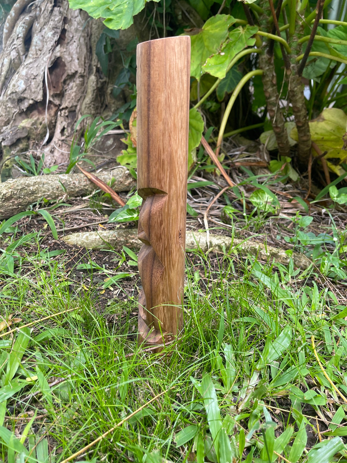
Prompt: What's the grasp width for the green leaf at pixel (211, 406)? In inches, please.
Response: 0.4 inches.

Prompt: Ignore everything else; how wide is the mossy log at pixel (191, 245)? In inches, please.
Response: 1.0 inches.

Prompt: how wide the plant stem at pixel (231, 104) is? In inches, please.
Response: 0.3 inches.

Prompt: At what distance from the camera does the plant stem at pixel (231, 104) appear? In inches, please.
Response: 28.2 inches.

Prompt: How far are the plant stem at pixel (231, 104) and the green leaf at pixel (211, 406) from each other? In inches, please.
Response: 19.0 inches.

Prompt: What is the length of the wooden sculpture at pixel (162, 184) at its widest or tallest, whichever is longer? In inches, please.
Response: 10.6 inches.

